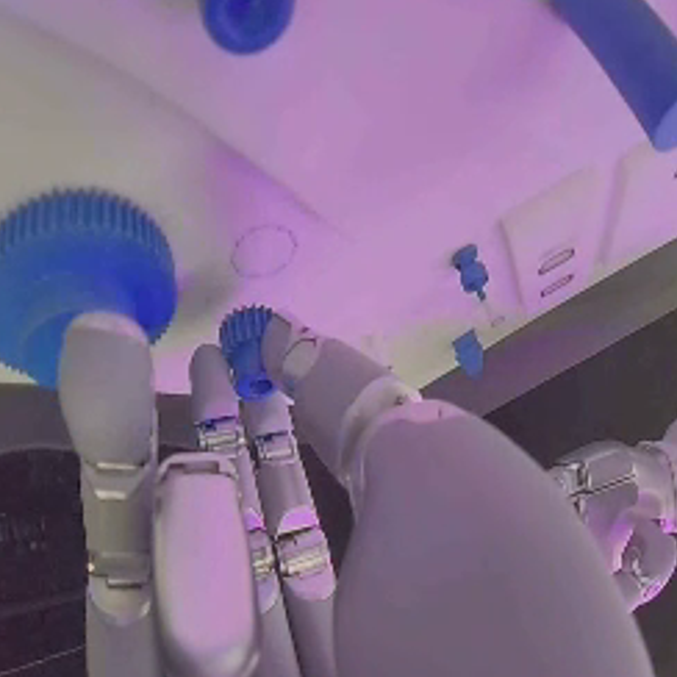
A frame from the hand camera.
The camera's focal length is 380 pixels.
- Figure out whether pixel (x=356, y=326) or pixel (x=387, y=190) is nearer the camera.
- Pixel (x=387, y=190) is closer to the camera.
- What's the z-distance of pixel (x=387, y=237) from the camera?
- About 0.155 meters.
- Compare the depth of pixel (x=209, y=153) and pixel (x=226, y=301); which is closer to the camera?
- Pixel (x=209, y=153) is nearer.
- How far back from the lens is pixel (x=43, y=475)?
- The depth is 0.531 meters.
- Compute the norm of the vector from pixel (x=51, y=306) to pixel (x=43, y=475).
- I get 0.661 meters.
